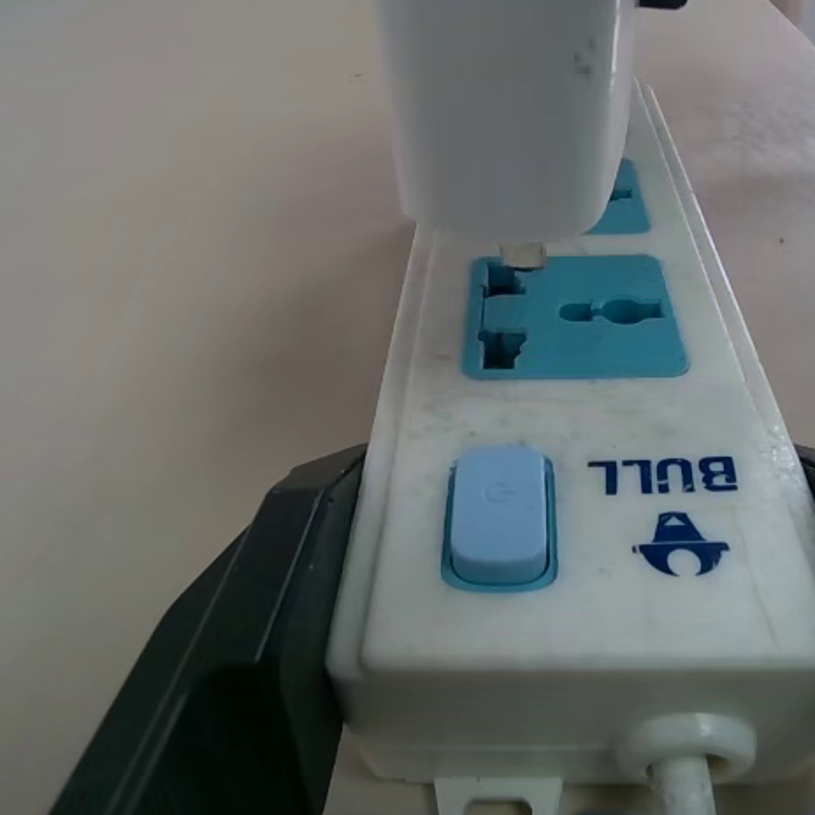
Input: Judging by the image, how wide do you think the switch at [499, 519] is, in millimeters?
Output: ~13 mm
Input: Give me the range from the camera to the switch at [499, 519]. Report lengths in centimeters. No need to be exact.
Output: ~8 cm
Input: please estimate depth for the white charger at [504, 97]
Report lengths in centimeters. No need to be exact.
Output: ~7 cm
